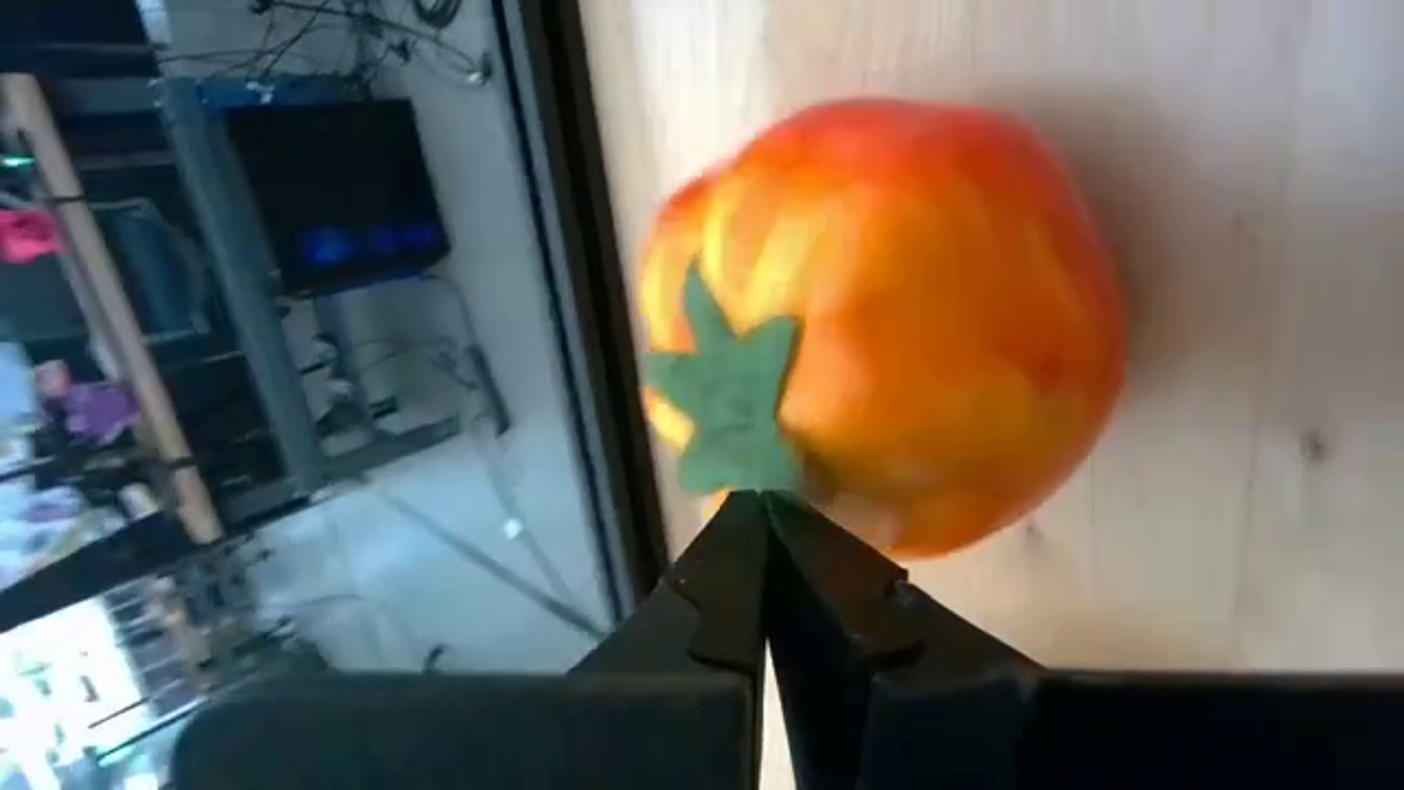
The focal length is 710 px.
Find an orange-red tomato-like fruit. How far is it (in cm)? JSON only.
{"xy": [889, 227], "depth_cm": 9.8}
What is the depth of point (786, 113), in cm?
15.7
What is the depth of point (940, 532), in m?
0.108
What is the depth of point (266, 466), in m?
2.319
